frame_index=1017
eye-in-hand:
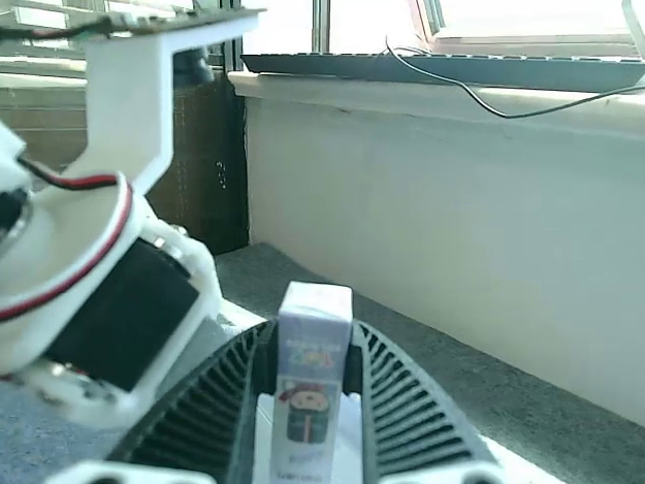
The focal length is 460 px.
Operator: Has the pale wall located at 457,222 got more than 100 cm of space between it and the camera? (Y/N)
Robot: N
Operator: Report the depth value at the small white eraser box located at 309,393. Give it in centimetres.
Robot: roughly 11.9 cm
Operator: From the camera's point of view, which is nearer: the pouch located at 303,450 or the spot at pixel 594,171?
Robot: the pouch located at 303,450
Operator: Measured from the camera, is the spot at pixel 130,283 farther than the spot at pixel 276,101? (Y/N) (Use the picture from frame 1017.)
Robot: N
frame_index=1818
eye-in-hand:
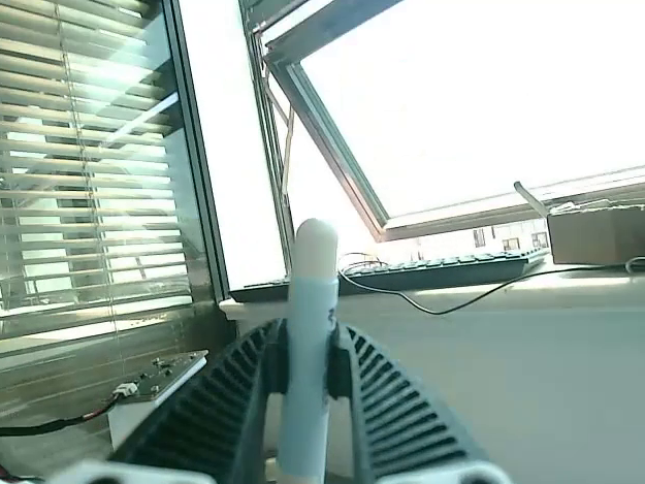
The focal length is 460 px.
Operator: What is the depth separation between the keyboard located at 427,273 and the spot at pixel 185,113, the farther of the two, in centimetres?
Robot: roughly 35.5 cm
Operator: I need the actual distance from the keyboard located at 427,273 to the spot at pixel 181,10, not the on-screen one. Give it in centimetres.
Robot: roughly 71.2 cm
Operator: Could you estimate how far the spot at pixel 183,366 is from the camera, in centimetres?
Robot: roughly 23.2 cm
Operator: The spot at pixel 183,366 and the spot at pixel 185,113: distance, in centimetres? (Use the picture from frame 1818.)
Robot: roughly 73.4 cm
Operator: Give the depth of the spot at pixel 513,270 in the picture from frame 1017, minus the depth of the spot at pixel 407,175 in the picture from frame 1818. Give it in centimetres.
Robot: -58.5 cm
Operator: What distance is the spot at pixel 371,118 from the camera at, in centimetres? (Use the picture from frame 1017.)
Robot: roughly 54.9 cm
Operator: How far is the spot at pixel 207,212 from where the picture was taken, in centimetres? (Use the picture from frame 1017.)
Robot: roughly 76.7 cm
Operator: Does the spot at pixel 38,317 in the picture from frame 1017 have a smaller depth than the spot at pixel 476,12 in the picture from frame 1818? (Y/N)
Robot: Y
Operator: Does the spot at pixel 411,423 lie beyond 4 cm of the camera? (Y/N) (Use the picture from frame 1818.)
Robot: Y
